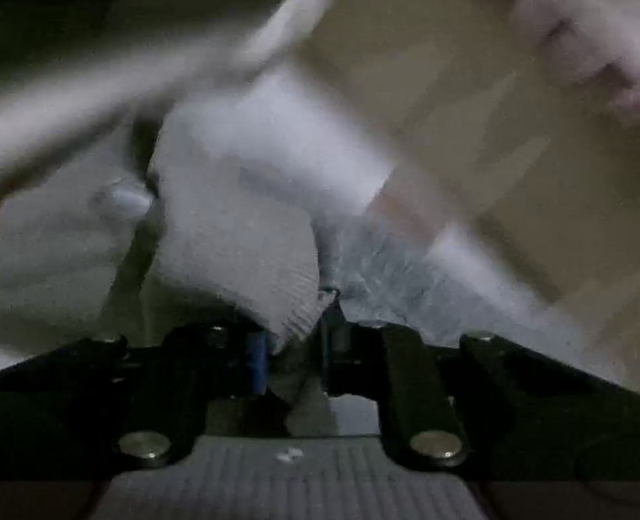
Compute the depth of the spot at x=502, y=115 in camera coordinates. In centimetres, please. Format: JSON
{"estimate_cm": 45.0}
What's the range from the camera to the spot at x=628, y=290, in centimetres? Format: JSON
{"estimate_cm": 48.5}
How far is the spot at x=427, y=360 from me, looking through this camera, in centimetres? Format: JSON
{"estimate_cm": 9.1}
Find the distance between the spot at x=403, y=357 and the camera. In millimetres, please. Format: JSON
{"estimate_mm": 92}
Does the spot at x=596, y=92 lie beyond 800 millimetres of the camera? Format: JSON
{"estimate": false}
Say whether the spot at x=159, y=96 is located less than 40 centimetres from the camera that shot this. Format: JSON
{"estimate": true}
